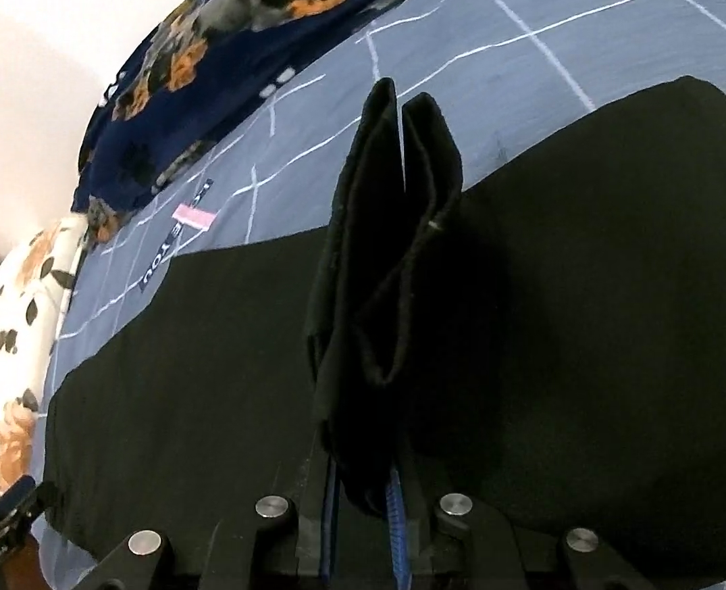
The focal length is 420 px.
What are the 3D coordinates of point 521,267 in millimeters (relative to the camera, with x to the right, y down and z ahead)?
(58, -11, 144)

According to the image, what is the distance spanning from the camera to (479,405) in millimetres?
128

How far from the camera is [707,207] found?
0.353 feet

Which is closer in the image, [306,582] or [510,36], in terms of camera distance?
[306,582]

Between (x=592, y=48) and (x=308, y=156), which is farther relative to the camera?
(x=308, y=156)

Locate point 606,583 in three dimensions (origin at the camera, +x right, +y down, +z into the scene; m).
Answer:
(0.043, 0.049, 0.049)

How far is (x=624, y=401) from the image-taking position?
109mm

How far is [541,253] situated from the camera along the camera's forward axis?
14.3 cm

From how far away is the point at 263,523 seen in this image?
69 millimetres

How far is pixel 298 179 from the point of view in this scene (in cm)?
30.3

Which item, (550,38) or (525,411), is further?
(550,38)

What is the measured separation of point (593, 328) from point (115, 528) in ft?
1.089

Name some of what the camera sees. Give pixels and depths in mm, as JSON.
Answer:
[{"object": "pants", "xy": [631, 292], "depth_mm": 123}]

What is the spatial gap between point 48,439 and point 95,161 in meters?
0.428

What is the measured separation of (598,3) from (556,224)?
211mm

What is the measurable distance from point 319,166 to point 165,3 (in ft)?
1.578

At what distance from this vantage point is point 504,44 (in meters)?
0.240

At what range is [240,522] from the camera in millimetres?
68
